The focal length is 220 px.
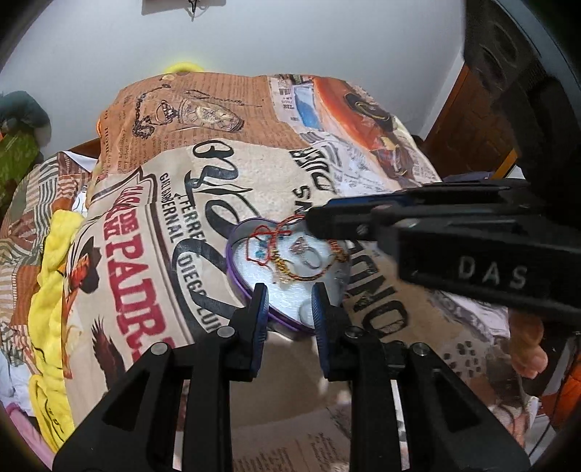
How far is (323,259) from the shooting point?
0.189 m

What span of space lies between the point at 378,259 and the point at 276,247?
106mm

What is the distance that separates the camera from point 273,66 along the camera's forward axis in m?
1.003

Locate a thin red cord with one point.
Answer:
(248, 245)

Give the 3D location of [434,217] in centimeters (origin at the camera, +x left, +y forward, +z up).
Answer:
(-4.7, 6.3, 0.5)

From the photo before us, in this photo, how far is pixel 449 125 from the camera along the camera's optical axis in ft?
4.799

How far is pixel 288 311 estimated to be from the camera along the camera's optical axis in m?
0.153

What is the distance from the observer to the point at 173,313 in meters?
0.145

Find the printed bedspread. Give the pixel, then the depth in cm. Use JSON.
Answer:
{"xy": [254, 174], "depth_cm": 26.2}

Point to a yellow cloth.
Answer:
[55,261]

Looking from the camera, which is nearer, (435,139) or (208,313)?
(208,313)

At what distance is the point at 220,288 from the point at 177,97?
1.263 ft

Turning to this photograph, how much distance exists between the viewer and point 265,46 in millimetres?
878

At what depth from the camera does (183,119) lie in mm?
334

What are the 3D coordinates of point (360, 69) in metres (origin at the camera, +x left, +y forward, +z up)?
(-0.466, 1.147, 1.100)

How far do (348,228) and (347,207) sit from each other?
0.010 meters

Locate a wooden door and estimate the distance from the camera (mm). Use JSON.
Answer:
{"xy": [468, 123], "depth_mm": 1277}

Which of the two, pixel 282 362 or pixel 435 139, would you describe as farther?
pixel 435 139

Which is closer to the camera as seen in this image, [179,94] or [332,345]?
[332,345]

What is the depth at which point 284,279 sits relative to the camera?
0.559 ft

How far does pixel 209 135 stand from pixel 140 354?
286mm

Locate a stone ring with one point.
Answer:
(303,249)

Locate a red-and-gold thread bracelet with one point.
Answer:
[309, 278]
